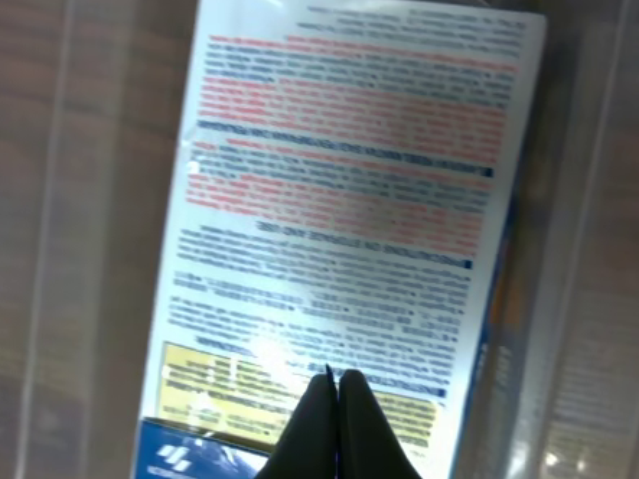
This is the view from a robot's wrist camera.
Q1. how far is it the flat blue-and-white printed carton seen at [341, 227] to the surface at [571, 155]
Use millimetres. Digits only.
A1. 83

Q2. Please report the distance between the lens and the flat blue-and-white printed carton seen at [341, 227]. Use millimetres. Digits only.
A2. 138

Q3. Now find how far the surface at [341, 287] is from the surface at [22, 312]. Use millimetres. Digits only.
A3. 141

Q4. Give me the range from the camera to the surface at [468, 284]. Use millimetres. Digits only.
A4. 132

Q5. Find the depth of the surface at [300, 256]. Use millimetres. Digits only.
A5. 141

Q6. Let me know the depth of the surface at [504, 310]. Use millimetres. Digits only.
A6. 161

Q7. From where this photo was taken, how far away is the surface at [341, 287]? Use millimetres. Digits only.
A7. 139

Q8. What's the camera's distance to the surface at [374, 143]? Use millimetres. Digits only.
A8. 134

